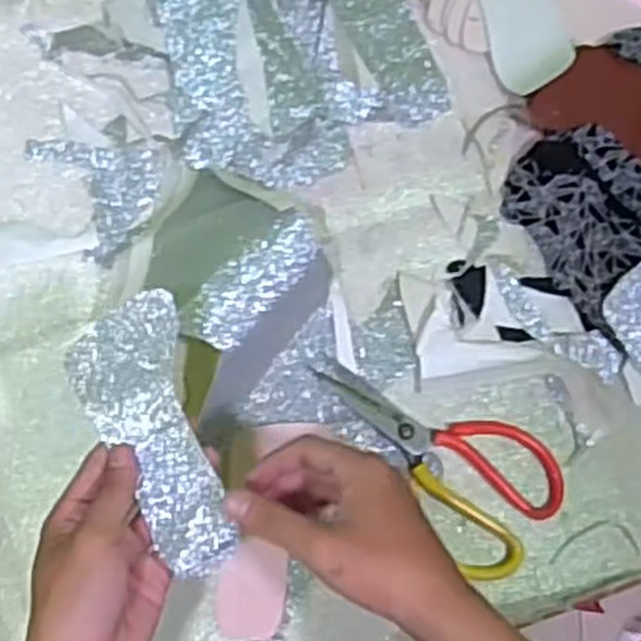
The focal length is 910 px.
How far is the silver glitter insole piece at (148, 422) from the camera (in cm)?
52.8
